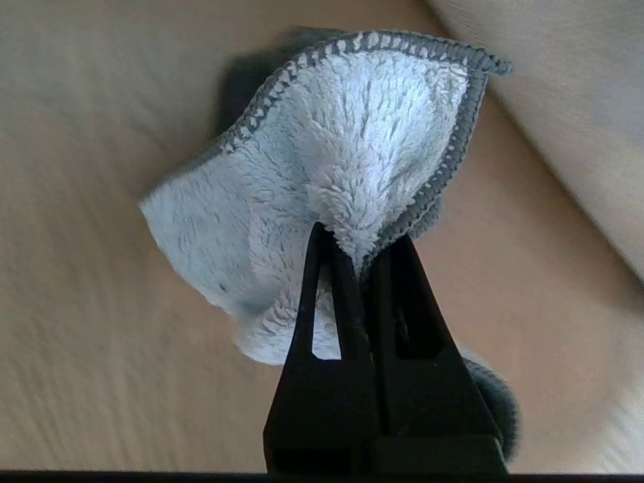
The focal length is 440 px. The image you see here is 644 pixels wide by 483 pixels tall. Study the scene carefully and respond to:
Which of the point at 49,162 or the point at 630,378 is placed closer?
the point at 49,162

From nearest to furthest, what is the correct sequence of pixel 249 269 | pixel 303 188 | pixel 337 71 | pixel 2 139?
pixel 337 71 → pixel 303 188 → pixel 249 269 → pixel 2 139

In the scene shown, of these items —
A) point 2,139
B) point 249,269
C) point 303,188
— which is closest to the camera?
point 303,188

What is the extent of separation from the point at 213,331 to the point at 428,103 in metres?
0.194

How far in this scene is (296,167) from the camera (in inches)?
4.45

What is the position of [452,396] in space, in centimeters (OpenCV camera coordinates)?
(2.2, 2.6, 7.3)

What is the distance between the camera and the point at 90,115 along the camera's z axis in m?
0.209

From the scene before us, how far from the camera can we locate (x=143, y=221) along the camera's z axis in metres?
0.227

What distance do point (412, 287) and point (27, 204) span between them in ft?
0.646

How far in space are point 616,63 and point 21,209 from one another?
0.286 metres

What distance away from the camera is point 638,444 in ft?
1.298

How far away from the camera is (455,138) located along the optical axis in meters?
0.109

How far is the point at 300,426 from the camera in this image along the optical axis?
6.7 cm

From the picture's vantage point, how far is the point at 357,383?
0.074 meters

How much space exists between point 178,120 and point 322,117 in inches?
5.85

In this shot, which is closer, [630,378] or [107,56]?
[107,56]

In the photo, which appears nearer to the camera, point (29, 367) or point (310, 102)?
point (310, 102)

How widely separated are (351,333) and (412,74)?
59mm

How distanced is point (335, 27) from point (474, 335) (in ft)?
0.722

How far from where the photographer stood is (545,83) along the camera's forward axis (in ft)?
0.723

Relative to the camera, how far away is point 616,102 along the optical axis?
0.212 meters

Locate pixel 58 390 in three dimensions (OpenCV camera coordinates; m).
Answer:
(-0.139, 0.079, 0.228)

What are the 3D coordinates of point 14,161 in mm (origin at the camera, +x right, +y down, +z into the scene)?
(-143, -37, 202)
